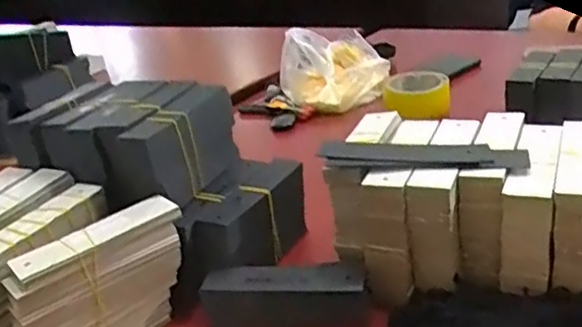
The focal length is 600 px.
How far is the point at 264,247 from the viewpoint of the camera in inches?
21.54

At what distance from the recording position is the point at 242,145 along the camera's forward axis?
3.201ft

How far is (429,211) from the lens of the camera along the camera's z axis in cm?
44.6

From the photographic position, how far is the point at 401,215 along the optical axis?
459mm

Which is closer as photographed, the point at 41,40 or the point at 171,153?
the point at 171,153

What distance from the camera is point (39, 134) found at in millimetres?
567

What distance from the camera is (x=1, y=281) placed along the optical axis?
433 mm

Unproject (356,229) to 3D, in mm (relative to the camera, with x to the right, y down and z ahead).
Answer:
(54, 54, 496)

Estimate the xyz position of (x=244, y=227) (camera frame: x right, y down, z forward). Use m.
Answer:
(-0.040, 0.055, 0.513)

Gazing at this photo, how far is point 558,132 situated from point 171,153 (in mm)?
323

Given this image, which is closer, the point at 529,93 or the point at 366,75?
the point at 529,93

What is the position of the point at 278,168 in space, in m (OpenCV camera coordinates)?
(-0.012, 0.004, 0.588)

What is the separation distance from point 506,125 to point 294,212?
0.21 meters

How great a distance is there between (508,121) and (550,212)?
139 mm

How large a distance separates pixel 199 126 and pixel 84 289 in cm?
17.7

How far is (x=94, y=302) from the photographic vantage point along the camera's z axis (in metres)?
0.45

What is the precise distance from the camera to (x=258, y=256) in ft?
1.78

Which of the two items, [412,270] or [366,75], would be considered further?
[366,75]

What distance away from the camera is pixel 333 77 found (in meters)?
0.97

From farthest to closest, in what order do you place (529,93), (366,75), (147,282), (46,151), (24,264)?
(366,75) > (529,93) > (46,151) > (147,282) > (24,264)

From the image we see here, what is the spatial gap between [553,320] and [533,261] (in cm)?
5.4

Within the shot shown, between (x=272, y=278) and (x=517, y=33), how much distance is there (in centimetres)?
115.7

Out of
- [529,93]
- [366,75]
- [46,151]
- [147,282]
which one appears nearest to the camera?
[147,282]
